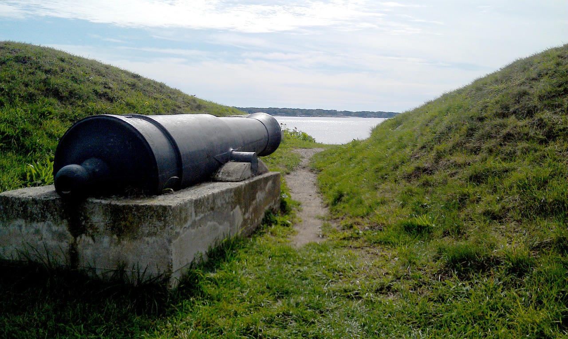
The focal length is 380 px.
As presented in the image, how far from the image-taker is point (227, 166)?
4340 millimetres

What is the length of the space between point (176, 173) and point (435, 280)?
8.28 feet

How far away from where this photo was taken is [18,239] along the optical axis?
329 centimetres

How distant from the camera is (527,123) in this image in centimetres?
509

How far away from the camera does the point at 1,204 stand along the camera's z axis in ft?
10.8

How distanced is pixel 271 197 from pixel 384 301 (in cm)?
262

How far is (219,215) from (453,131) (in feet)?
14.1

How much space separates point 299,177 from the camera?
28.5 ft

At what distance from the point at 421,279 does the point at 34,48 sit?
1310 cm

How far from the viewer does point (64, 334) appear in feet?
8.32

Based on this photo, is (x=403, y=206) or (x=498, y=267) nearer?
(x=498, y=267)

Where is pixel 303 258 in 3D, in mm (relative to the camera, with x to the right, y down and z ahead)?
(203, 937, 3943)

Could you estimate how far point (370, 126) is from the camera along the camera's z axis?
42.3 feet

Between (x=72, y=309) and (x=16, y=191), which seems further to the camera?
(x=16, y=191)

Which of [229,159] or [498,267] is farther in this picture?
[229,159]

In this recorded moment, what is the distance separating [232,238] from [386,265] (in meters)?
1.61

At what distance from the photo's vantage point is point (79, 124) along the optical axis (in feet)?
10.9

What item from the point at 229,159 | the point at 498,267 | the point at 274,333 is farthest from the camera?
the point at 229,159

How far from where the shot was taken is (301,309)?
2945 mm

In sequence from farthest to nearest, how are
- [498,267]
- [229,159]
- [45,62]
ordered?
1. [45,62]
2. [229,159]
3. [498,267]

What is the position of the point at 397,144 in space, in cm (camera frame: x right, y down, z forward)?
(226, -50, 745)

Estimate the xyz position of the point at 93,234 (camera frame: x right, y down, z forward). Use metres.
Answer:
(-1.56, 0.53, 3.08)

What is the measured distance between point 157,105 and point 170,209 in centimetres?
966
